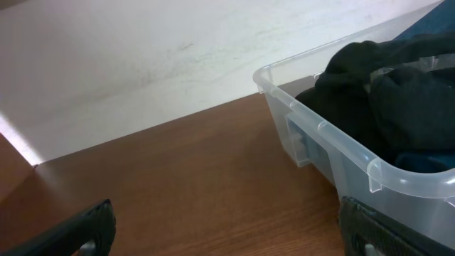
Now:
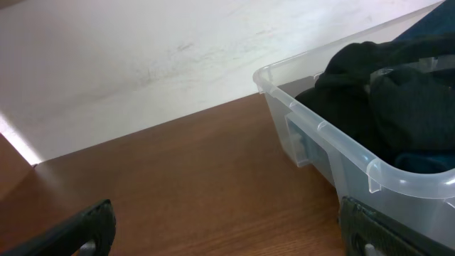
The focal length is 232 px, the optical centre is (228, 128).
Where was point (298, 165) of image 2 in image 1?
[299, 165]
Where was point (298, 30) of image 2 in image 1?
[298, 29]
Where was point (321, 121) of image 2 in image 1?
[321, 120]
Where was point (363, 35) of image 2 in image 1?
[363, 34]
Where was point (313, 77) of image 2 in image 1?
[314, 77]
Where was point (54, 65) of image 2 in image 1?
[54, 65]
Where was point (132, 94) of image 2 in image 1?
[132, 94]
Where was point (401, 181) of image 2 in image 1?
[401, 181]
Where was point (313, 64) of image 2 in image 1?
[314, 63]
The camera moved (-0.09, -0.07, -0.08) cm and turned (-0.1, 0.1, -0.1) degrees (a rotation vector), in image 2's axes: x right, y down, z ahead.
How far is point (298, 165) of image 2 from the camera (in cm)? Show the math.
Same point in image 1: (299, 165)
Lens distortion: small
Corrected for the turn = (299, 165) rotated by (0.1, -0.1, 0.1) degrees = (298, 165)
Disparity in x = 298 - 298 = 0 px, too small to triangulate
Estimated depth ≈ 34.5 cm
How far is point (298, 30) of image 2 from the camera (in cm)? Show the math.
Same point in image 1: (298, 29)
Lens distortion: small
Corrected for the turn = (298, 29) rotated by (0.1, -0.1, 0.1) degrees = (298, 29)
Disparity in y = 29 - 30 = -1 px, too small to triangulate
Estimated depth ≈ 55.9 cm
